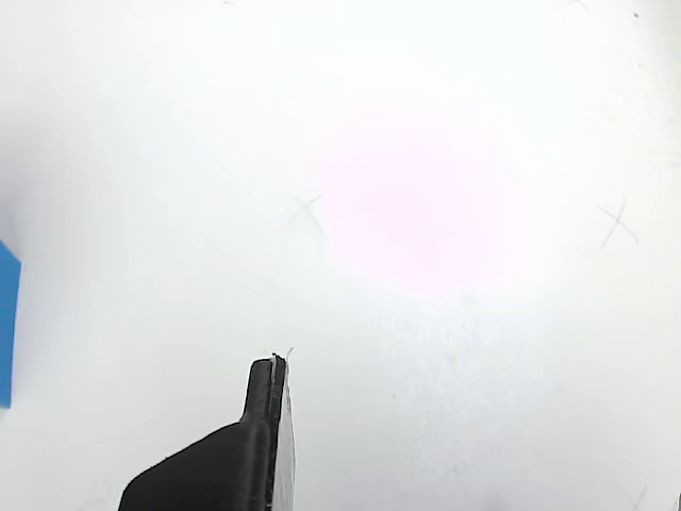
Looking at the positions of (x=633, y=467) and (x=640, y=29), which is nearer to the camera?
(x=633, y=467)

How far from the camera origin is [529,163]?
24.6 centimetres

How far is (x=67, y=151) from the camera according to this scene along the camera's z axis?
235 mm

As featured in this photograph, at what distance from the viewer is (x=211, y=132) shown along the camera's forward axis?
0.792 feet

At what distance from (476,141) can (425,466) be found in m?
0.111

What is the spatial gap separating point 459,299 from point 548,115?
80 millimetres

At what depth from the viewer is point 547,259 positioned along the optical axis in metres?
0.233

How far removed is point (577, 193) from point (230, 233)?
117 millimetres

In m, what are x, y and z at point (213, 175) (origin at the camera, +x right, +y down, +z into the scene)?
(-0.048, -0.027, 0.236)

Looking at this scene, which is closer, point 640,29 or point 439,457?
point 439,457

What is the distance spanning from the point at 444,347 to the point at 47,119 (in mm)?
160

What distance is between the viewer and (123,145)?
237mm

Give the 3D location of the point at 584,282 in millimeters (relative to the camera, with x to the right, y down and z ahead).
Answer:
(74, 8, 231)

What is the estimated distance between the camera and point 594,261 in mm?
234

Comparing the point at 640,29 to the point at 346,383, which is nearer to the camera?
the point at 346,383

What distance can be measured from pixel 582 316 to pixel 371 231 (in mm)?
74

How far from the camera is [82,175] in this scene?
0.232 meters

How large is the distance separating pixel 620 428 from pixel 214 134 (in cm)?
16.6

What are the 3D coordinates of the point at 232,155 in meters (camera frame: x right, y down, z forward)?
(-0.042, -0.034, 0.239)

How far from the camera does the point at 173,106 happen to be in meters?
0.244

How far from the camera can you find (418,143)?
0.806ft
